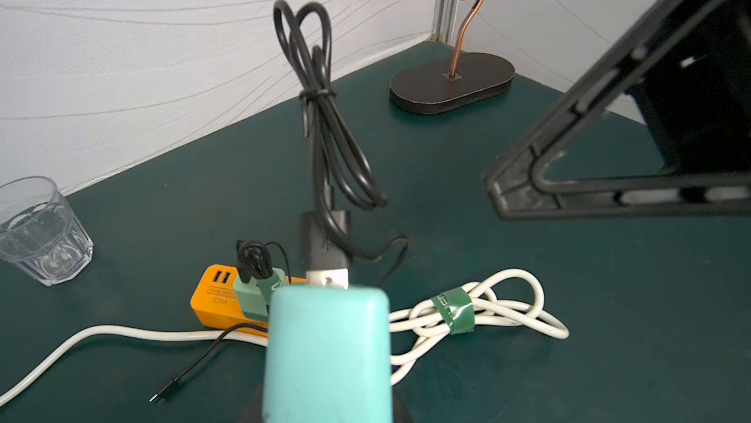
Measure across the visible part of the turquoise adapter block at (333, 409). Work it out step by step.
Physical size ≈ 2.7 cm
Edge pixels: (262, 409), (391, 409)
Size in pixels = 391 - 262 = 129 px
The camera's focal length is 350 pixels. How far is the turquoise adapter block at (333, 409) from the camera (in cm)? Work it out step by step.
Depth = focal length · physical size / size in pixels = 350 · 2.7 / 129 = 7.3 cm
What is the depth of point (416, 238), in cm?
38.9
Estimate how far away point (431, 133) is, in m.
0.510
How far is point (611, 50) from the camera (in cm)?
10.1
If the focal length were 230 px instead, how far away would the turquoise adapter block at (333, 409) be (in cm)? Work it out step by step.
Depth = focal length · physical size / size in pixels = 230 · 2.7 / 129 = 4.8 cm
